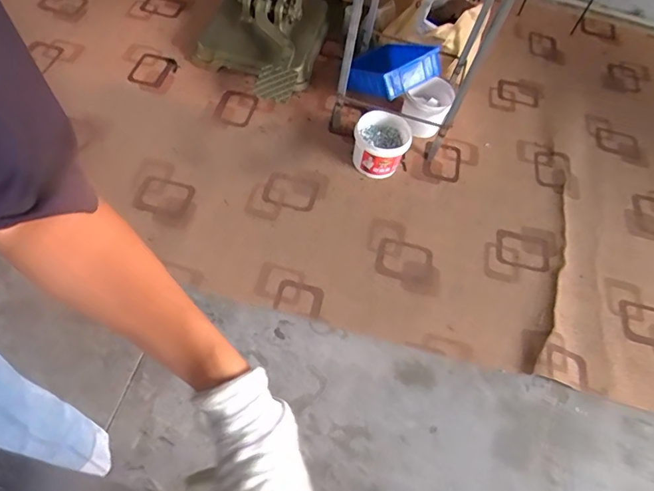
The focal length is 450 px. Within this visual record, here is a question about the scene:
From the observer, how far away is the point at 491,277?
4.697 feet

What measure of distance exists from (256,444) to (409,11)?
1.859 metres

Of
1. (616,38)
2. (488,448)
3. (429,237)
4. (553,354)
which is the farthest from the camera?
(616,38)

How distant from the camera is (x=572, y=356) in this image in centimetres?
129.0

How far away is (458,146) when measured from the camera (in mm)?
1666

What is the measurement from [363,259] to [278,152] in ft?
1.637

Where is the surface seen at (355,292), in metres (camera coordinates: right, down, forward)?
(0.085, 0.141, 1.353)

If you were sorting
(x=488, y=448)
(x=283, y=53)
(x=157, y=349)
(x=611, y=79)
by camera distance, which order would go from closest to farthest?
(x=157, y=349) → (x=488, y=448) → (x=283, y=53) → (x=611, y=79)

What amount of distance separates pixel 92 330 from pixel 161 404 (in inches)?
11.27

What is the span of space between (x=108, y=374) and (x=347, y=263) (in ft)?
2.396

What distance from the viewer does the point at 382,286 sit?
1376 mm

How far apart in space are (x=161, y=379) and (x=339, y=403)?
468mm

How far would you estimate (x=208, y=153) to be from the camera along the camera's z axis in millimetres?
1546

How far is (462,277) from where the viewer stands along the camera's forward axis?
1415mm

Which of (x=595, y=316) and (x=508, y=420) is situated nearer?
(x=508, y=420)

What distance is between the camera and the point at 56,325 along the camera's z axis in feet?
3.900

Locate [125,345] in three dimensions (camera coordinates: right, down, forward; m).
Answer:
(-0.535, 0.266, 1.182)

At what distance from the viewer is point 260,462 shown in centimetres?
26.4

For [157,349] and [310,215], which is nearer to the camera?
[157,349]

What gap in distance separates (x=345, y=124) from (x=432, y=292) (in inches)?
27.44

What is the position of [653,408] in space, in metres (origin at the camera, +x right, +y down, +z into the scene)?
(0.888, 0.445, 1.246)

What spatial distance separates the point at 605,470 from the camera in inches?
45.48

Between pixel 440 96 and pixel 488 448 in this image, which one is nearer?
pixel 488 448
